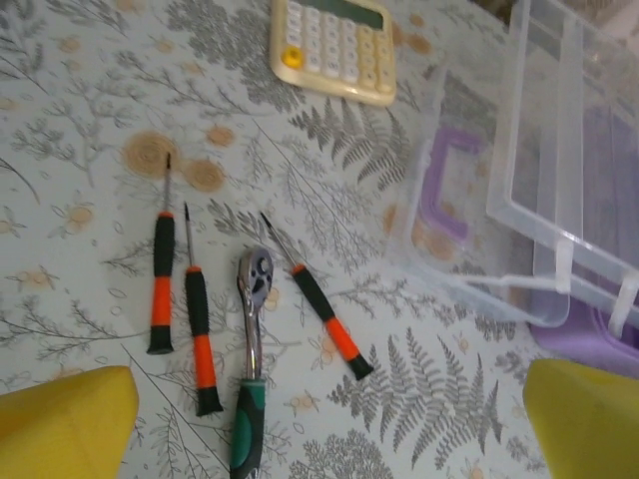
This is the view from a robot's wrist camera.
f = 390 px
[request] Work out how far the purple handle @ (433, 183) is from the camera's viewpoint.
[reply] Approximately 14.9 inches
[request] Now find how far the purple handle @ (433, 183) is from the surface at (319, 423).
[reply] Approximately 9.5 inches
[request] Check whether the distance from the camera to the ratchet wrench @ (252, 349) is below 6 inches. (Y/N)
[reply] N
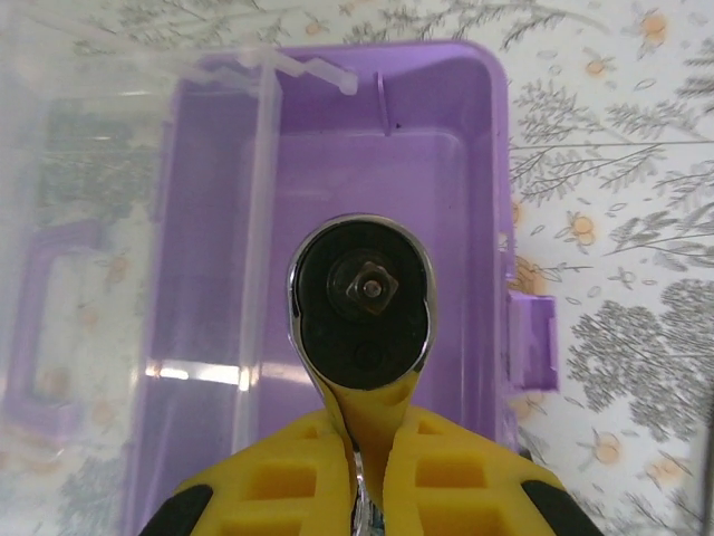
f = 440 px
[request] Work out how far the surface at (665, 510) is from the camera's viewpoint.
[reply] Approximately 8.5 inches
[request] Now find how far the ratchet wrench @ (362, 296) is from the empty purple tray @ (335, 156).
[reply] Approximately 8.0 inches
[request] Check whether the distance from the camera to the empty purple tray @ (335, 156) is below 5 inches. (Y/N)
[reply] N
